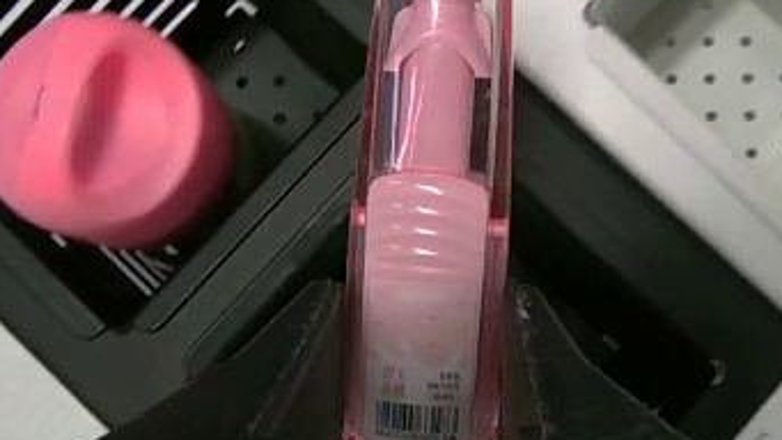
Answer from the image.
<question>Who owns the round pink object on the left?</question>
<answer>The photo can't show who owns it.</answer>
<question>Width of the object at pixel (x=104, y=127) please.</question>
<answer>4.6 cm.</answer>
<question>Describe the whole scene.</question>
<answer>A clear-and-pink plastic item with a label is in the middle, between two dark gripper fingers. Behind it are dark trays, with a rounded pink object in the one on the left. A pale tray with small holes is at the top right.</answer>
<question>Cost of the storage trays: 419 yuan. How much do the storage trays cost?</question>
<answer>The storage trays cost 419 yuan.</answer>
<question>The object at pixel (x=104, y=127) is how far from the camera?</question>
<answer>16.0 cm.</answer>
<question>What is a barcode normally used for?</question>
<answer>A barcode is normally scanned to identify a product, such as at a shop checkout.</answer>
